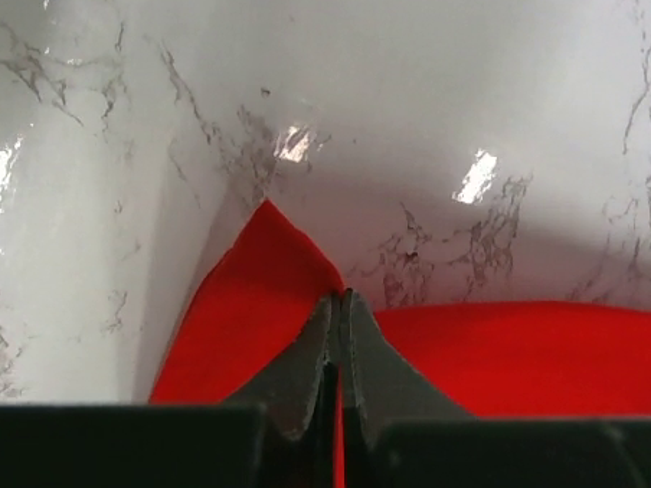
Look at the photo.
is pixel (x=209, y=363) nearer to camera compared to pixel (x=280, y=148)
Yes or no?

no

For my depth test, please say which of the red cloth at (x=255, y=304) and pixel (x=127, y=160) is the farther object. Tell me briefly.

The red cloth at (x=255, y=304) lies farther out.

closer to camera: pixel (x=628, y=180) or pixel (x=504, y=107)? Tell me briefly.

Looks like pixel (x=504, y=107).

Pixel (x=166, y=23) — depth? Give it in inches. Tell me briefly.

That's 6.6 inches.

what is distance of pixel (x=503, y=331) to the camera
Give it in inches. Tell me briefly.

It's 10.0 inches away.

Quick check: how far is the red cloth at (x=255, y=304) from pixel (x=628, y=180)? Give it in inches. Tell me briefly.

Around 6.7 inches, point to point.

